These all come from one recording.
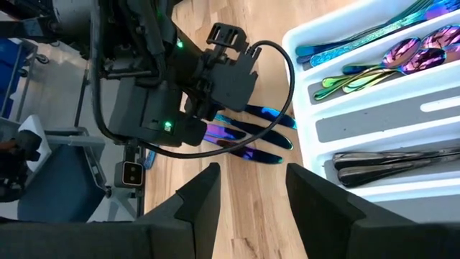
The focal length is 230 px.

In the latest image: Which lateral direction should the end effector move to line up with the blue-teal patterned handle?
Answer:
right
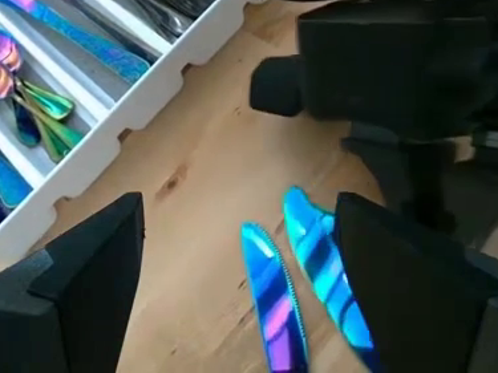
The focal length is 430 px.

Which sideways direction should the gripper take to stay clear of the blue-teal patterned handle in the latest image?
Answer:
right
